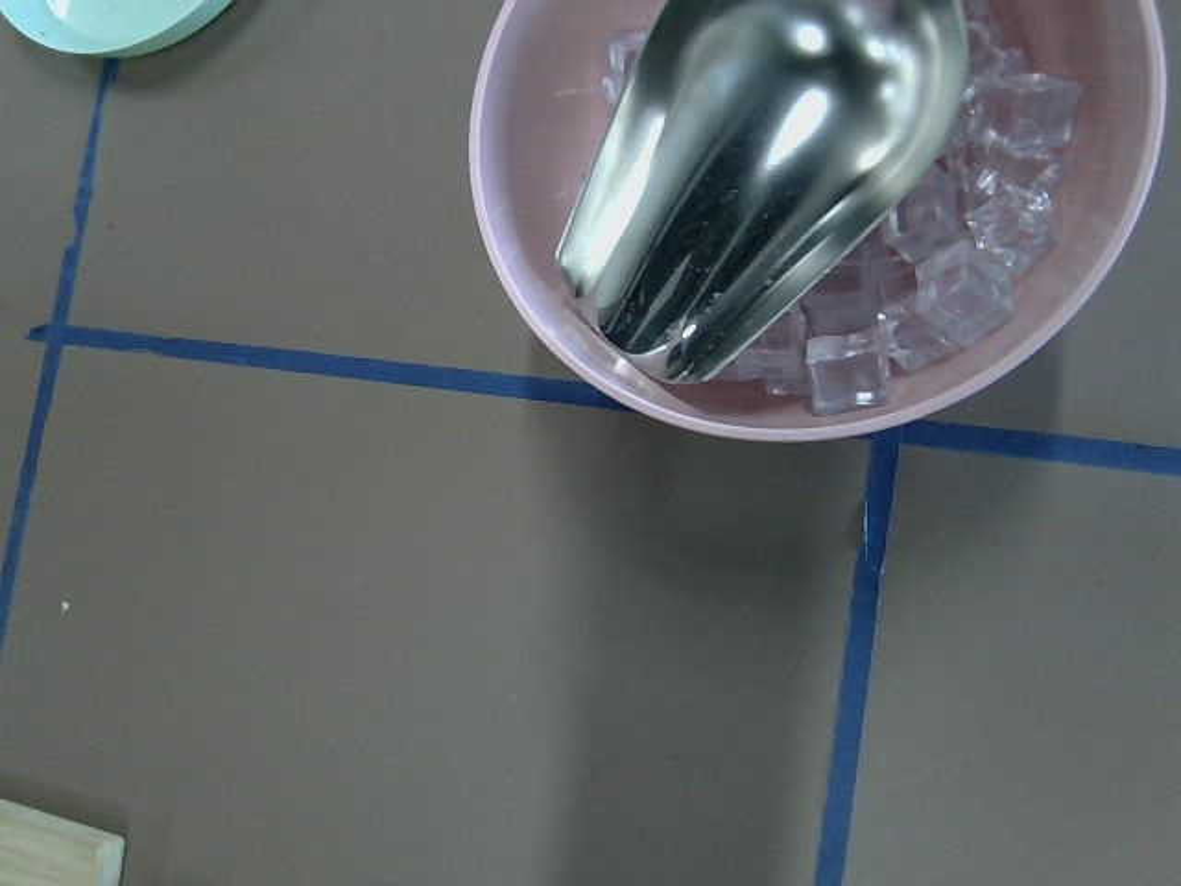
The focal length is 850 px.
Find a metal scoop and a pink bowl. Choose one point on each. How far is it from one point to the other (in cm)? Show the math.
Metal scoop: at (777, 120), depth: about 26.6 cm
Pink bowl: at (539, 115), depth: about 31.0 cm
Offset in the image plane: about 7.9 cm
Depth offset = 31.0 - 26.6 = 4.4 cm
Total distance = sqrt(offset in the image plane^2 + depth offset^2) = sqrt(7.9^2 + 4.4^2) = 9.0 cm
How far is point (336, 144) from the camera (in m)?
0.404
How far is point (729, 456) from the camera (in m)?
0.343
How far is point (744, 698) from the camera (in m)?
0.332
